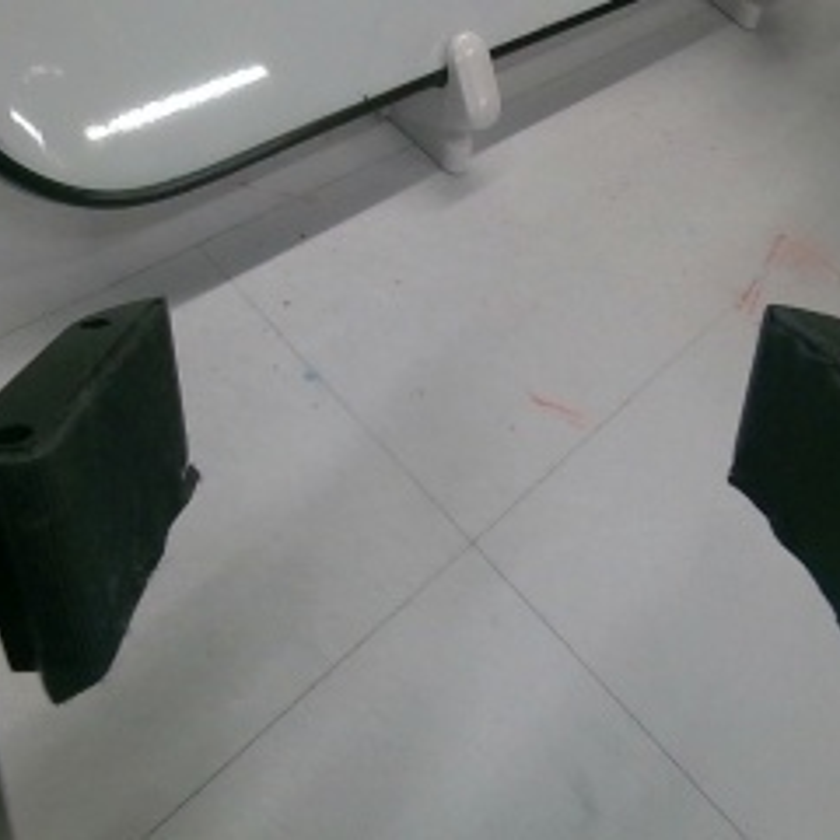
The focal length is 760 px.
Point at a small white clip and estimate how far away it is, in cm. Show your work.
Position in the image: (439, 117)
Edges: (423, 146), (491, 65)
Span in the image = sqrt((491 - 423)**2 + (146 - 65)**2) = 106 px
True span ~ 2.8 cm
Distance = focal length * true span / span in the image = 760 * 2.8 / 106 = 20.1 cm
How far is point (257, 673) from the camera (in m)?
0.132
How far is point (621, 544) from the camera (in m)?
0.164
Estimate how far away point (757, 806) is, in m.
0.143
